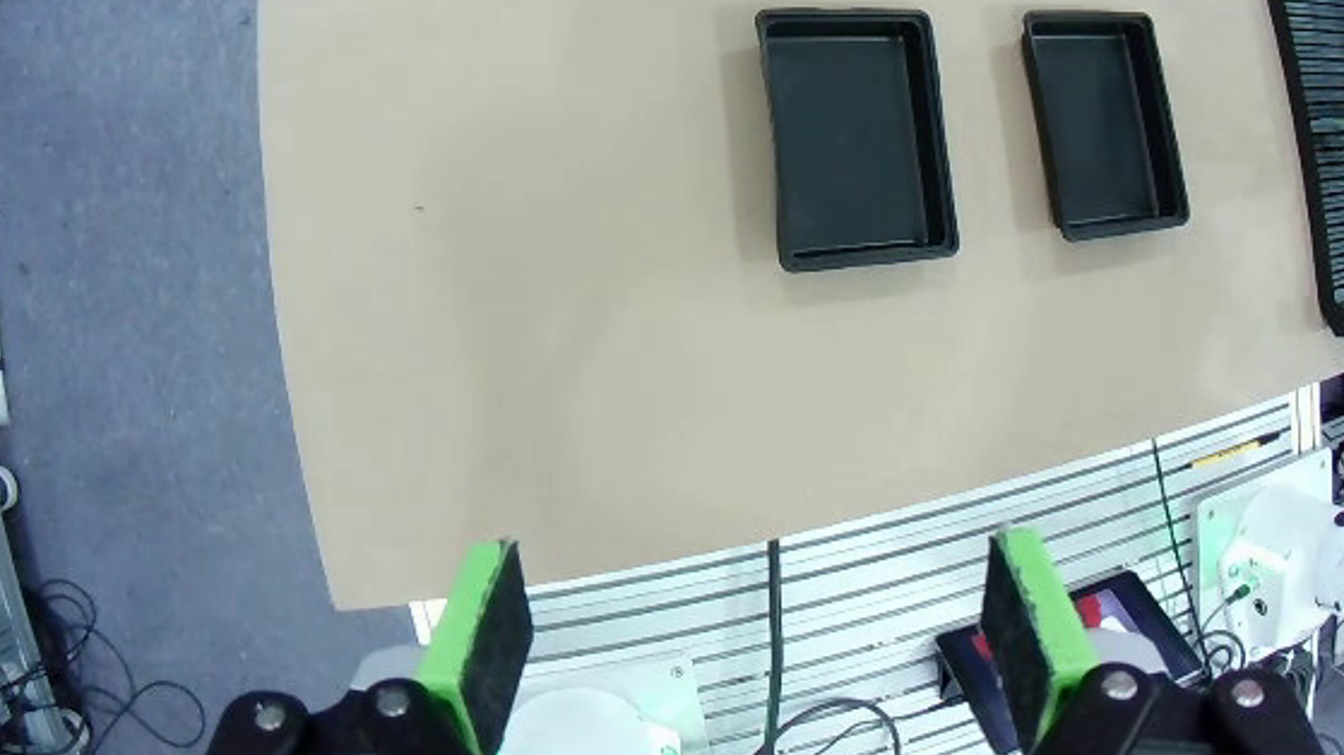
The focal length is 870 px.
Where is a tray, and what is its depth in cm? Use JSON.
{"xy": [864, 186], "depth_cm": 64.6}
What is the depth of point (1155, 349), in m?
0.71
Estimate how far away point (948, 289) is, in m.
0.66
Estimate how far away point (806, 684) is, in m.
0.77
